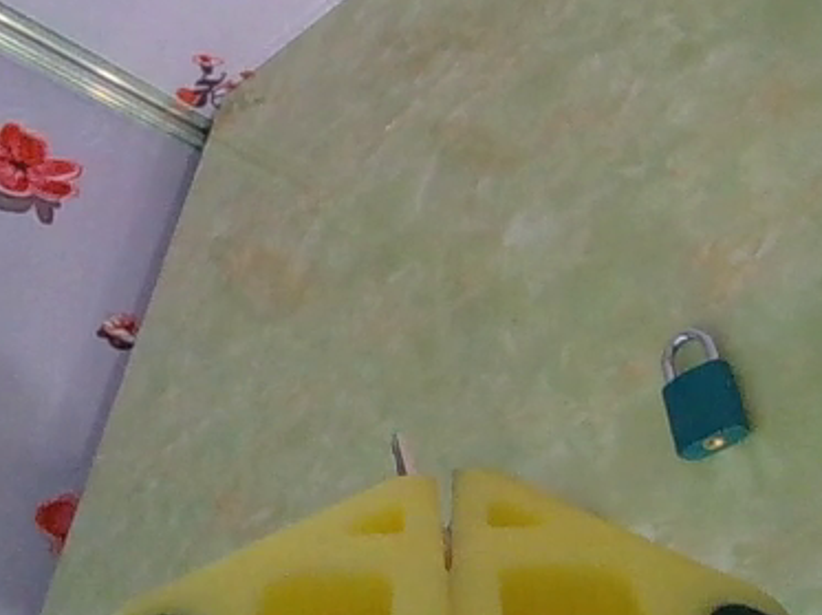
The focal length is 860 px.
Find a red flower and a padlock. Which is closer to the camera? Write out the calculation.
Red flower: pixel (9, 153), depth ≈ 82.4 cm
Padlock: pixel (704, 406), depth ≈ 27.3 cm
Depths: 27.3 < 82.4
Closer: padlock
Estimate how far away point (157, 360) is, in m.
0.698
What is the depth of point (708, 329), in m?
0.298
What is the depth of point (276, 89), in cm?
77.6
